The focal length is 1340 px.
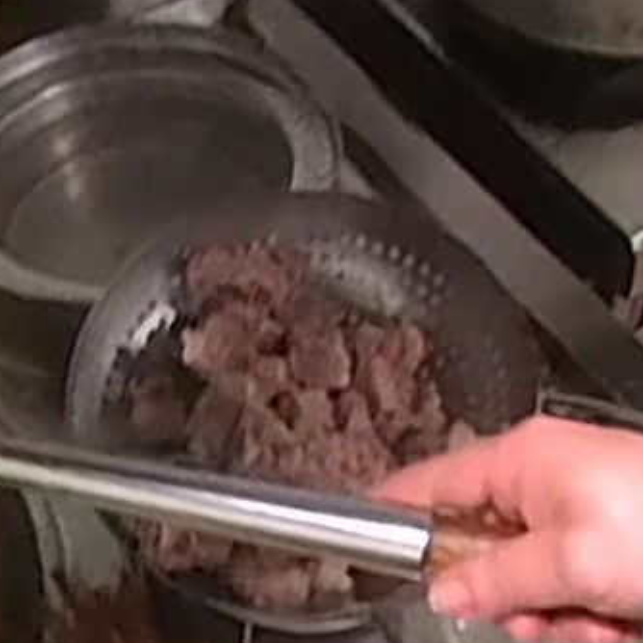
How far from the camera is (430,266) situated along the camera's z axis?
0.900 m

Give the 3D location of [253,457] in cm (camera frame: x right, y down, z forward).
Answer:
(-3.7, 7.4, 74.8)

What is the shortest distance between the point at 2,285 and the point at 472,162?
378mm

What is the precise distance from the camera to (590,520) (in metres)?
0.446

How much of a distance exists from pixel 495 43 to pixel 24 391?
52.7 cm

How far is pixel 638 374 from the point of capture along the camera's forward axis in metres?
0.904

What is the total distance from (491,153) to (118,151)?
0.305 meters

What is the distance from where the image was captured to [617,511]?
445 mm

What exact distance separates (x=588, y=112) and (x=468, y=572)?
76.2 centimetres

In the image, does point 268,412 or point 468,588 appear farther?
point 268,412

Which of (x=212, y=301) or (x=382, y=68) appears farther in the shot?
(x=382, y=68)

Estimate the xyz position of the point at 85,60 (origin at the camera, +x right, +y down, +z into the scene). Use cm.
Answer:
(-19.5, -21.6, 111.0)

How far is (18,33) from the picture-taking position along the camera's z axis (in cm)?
116.1

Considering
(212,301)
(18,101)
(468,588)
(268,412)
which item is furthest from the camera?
(18,101)

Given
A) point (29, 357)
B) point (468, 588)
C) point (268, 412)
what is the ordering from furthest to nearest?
point (29, 357)
point (268, 412)
point (468, 588)

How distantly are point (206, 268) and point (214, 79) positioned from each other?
298 mm

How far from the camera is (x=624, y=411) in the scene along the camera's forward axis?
2.961 ft

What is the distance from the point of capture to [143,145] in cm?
111.2

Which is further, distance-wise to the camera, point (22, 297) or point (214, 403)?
point (22, 297)

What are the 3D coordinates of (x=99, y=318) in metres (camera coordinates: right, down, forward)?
(-0.143, -0.002, 0.875)

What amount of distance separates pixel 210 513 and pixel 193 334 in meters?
0.323

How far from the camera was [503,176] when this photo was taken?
3.445 ft

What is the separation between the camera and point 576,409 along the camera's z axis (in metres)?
0.909
